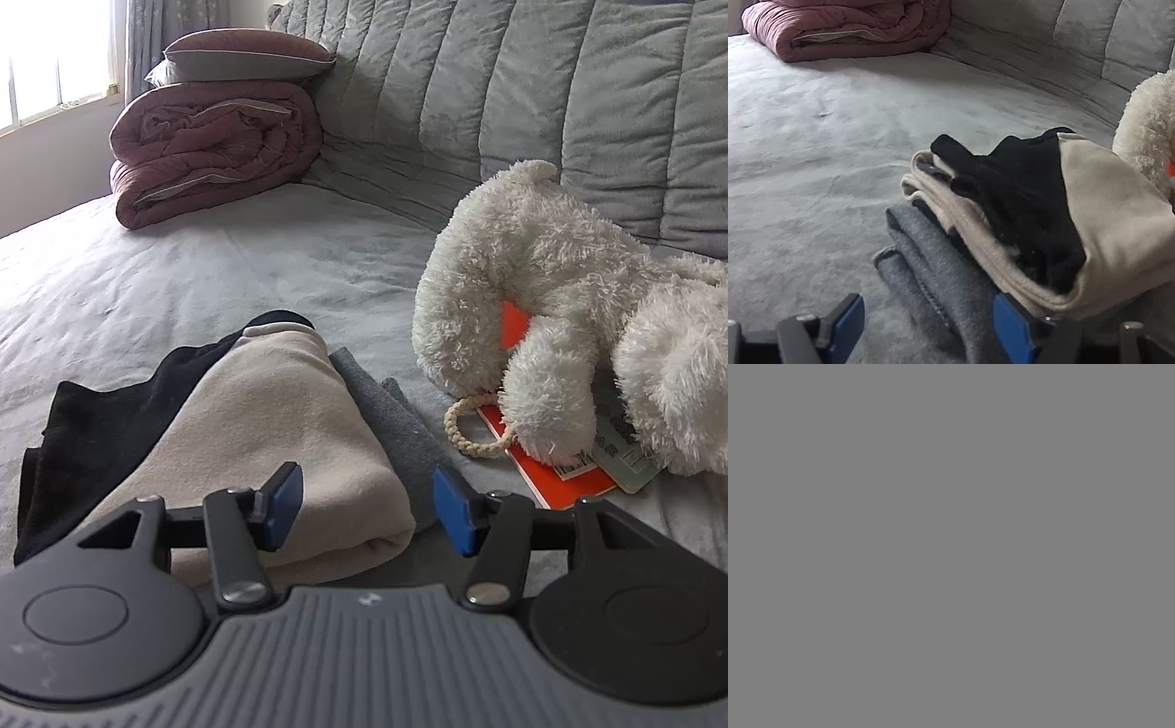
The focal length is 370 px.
How far is the beige garment seen at (x=1105, y=213) from where the picture was taken?
around 23.4 cm

How far does the camera sit from the black garment seen at (x=1021, y=203)?
around 20.6 cm

The spot at (x=984, y=254) or the spot at (x=835, y=181), which one's closer?
the spot at (x=984, y=254)

What's the depth of the spot at (x=899, y=197) in this frame?
around 34.0 cm

How much distance separates the camera from the grey garment seen at (x=933, y=261)?
around 21.0 cm

What is the direct line distance between the spot at (x=978, y=274) and the spot at (x=1162, y=250)?
around 12.4 cm

How far away from the viewer does the spot at (x=1133, y=250) sit?
around 19.3 cm

What's the depth to the spot at (x=1162, y=250)?
around 20.8 cm

